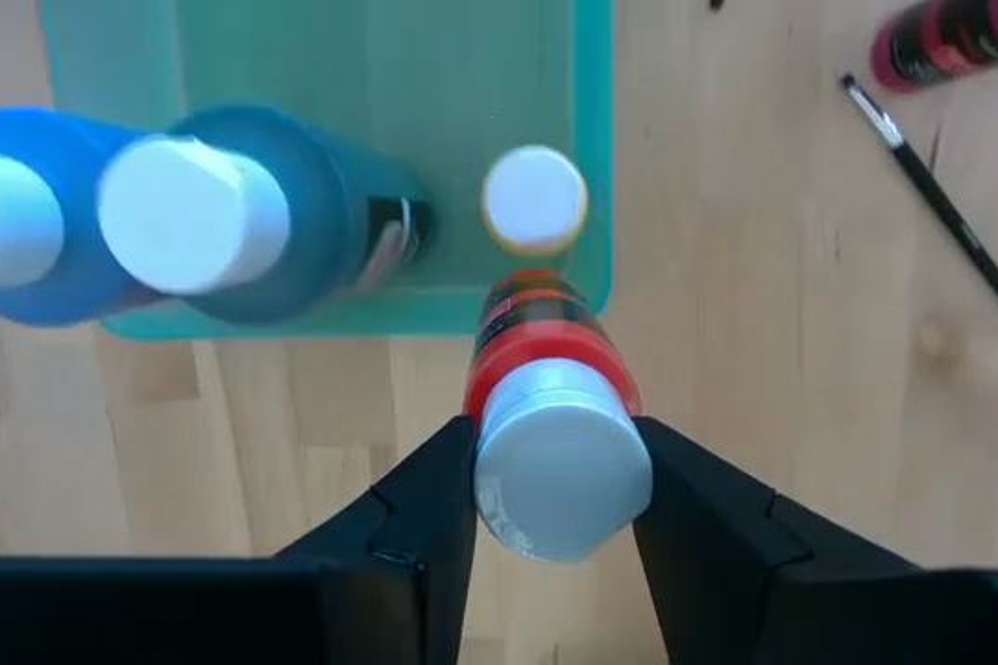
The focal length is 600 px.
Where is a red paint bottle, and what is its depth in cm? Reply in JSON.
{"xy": [947, 37], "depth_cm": 20.3}
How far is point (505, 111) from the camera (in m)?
0.25
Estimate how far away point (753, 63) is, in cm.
24.6
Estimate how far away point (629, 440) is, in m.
0.09
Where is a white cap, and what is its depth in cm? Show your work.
Location: (196, 224)
Edges: (184, 295), (203, 142)
Size in the image = √((203 - 184)² + (295 - 142)²) = 154 px
Physical size ≈ 2.7 cm
Depth = focal length × physical size / size in the image = 600 × 2.7 / 154 = 10.5 cm
